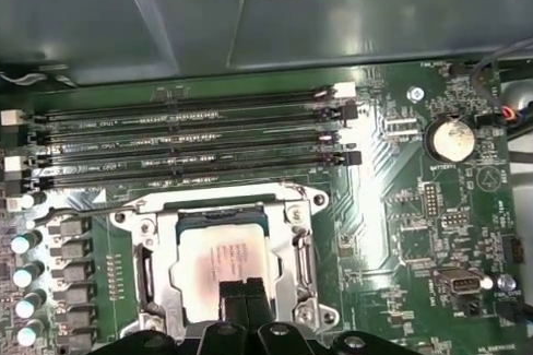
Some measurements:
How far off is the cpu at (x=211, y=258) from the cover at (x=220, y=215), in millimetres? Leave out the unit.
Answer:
19
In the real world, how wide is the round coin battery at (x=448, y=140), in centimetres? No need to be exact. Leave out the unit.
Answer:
2
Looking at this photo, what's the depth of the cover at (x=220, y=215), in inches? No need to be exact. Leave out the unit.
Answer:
8
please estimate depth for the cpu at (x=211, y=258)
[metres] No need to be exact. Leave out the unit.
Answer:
0.20
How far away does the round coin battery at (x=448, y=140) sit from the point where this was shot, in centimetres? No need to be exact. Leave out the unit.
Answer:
20
